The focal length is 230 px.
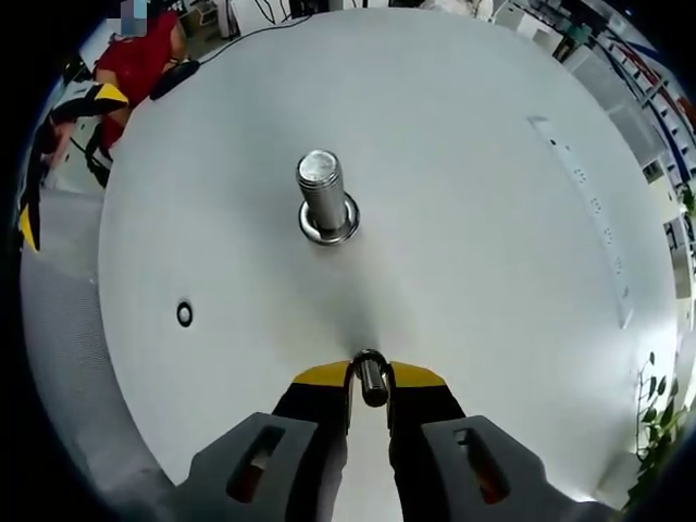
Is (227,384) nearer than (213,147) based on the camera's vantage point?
Yes

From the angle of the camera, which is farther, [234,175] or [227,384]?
[234,175]

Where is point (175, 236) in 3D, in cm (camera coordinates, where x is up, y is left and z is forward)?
(2.4, 15.7, 15.2)

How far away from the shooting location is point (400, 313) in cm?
14.1

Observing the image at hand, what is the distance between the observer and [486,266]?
14.7 cm

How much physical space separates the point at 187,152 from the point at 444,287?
0.270 meters

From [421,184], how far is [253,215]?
0.126 metres

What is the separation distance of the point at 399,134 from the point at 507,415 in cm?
24.7

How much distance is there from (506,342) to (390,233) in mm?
117

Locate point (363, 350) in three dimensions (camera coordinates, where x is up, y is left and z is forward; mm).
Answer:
(-53, -4, 136)

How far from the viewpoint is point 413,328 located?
139 millimetres

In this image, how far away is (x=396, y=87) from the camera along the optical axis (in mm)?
185

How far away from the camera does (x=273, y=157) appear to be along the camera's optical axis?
165 mm

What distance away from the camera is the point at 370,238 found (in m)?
0.151

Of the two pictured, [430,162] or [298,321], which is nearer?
[298,321]

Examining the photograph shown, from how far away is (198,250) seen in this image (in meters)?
0.150

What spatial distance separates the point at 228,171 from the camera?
16.3 centimetres
